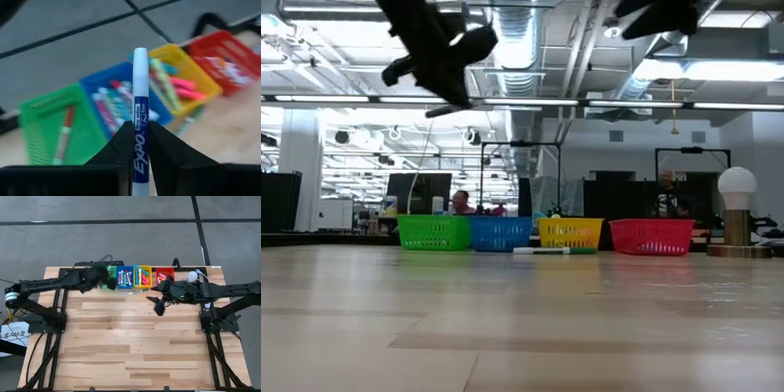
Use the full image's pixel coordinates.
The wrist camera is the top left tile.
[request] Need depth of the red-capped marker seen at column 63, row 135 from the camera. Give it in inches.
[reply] Roughly 12.7 in from the viewpoint.
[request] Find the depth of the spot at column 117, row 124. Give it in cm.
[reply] That's 32.9 cm.
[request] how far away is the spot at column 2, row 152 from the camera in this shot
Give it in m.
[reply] Looks like 0.311 m.
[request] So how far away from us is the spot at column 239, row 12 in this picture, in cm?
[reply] 212.2 cm from the camera.
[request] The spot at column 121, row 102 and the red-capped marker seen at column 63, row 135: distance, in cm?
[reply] roughly 12.6 cm
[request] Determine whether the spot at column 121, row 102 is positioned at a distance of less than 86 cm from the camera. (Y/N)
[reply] Y
